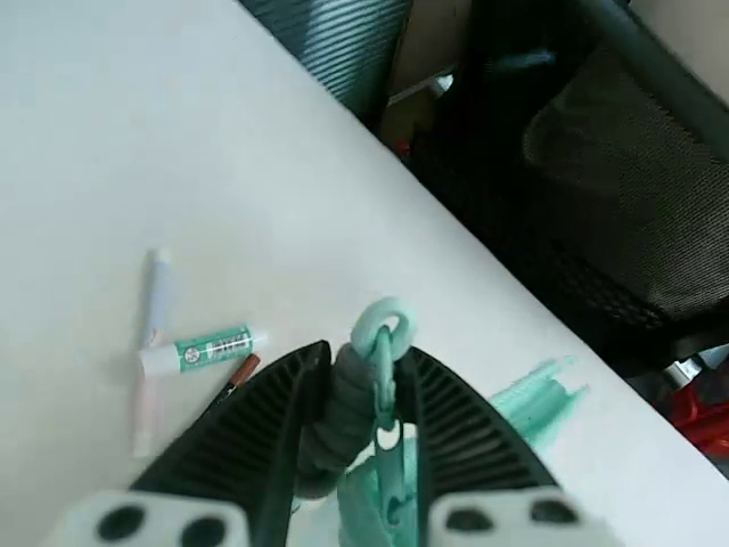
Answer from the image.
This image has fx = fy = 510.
Distance, the spot at pixel (x=443, y=408) to the spot at pixel (x=281, y=201) (cm)? Tell me briefly. -> Estimated: 33.4 cm.
Which one is more distant from the lens: the spot at pixel (x=643, y=456) or the spot at pixel (x=230, y=357)? Tell me briefly. -> The spot at pixel (x=643, y=456), by depth.
Which sits further from the lens, the spot at pixel (x=310, y=138) or the spot at pixel (x=443, y=408)? Answer in a sentence. -> My answer is the spot at pixel (x=310, y=138).
camera to the spot at pixel (x=172, y=45) distance pls
Report lengths in cm. Tell me briefly. -> 44.5 cm from the camera.
